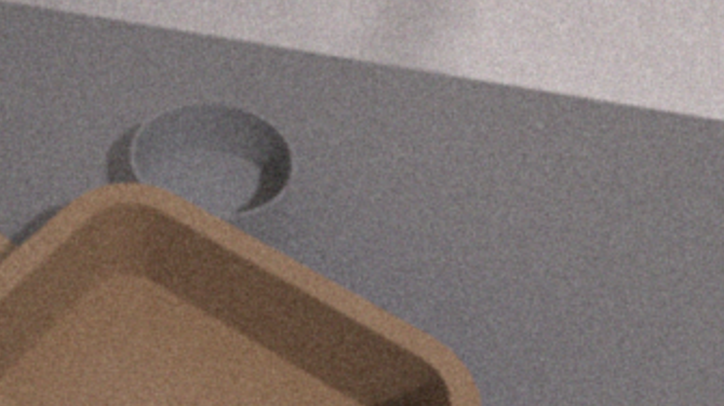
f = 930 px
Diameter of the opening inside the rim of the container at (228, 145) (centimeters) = 5.1
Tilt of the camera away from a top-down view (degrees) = 45
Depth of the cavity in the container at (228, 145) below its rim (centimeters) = 2.1
